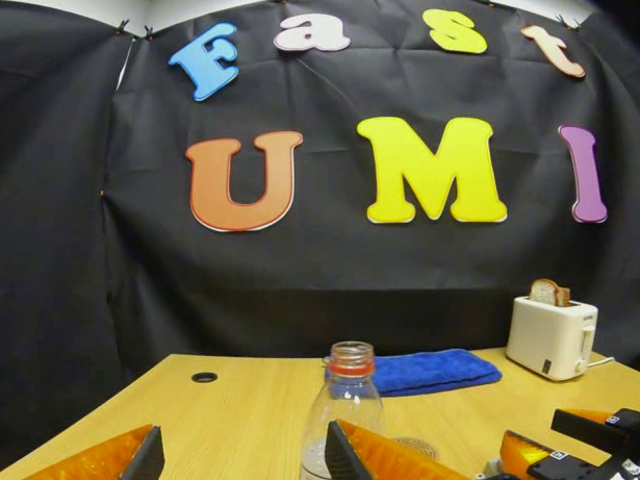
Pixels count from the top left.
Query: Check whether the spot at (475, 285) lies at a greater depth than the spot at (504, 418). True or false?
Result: True
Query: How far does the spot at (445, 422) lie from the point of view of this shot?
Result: Around 0.389 m
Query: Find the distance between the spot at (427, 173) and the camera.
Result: Around 0.723 m
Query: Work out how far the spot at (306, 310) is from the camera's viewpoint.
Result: Around 0.707 m
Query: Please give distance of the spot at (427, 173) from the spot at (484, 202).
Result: Around 0.154 m
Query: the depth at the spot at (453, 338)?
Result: Around 0.704 m
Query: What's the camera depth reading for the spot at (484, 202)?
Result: Around 0.704 m
